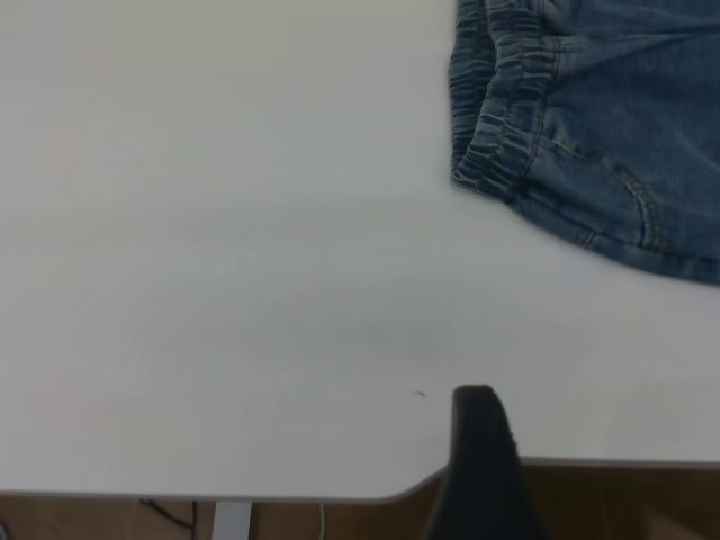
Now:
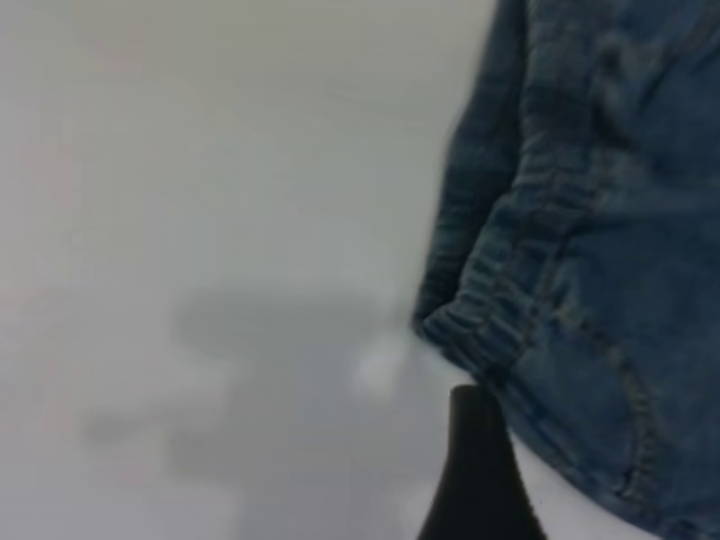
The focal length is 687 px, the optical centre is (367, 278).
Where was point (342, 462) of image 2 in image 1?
[437, 259]
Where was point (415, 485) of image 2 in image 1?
[491, 260]
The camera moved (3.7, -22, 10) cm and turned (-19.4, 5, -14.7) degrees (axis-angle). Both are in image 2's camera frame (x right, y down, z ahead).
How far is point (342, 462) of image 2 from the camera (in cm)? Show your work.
Same point in image 1: (437, 259)
Lens distortion: small
Corrected for the turn = (437, 259) rotated by (19.4, -5, 14.7) degrees = (413, 30)
Parallax in y = 30 - 462 = -432 px
Pixels from centre = 30 - 278 = -248 px
Depth = (focal length * move down - pixels from centre * move ahead) / parallax = (687 * (-22) - (-248) * 10) / (-432) = (-15114 - (-2480)) / (-432) = -12634 / (-432) = 29.2 cm
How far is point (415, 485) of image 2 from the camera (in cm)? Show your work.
Same point in image 1: (491, 260)
Lens distortion: small
Corrected for the turn = (491, 260) rotated by (19.4, -5, 14.7) degrees = (467, 47)
Parallax in y = 47 - 485 = -438 px
Pixels from centre = 47 - 278 = -231 px
Depth = (focal length * move down - pixels from centre * move ahead) / parallax = (687 * (-22) - (-231) * 10) / (-438) = (-15114 - (-2310)) / (-438) = -12804 / (-438) = 29.2 cm
